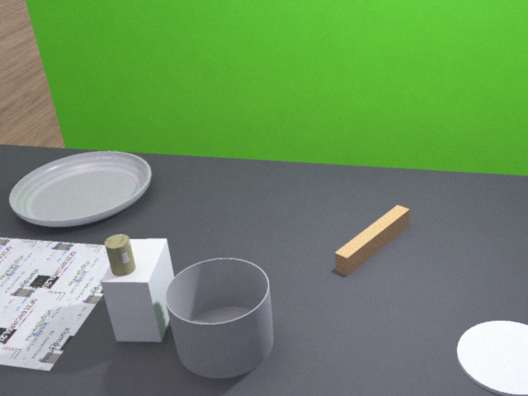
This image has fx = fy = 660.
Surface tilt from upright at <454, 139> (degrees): 0
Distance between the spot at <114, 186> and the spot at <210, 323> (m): 0.426
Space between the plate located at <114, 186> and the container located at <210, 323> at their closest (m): 0.234
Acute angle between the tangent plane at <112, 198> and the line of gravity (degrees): 90
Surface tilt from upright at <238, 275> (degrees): 1
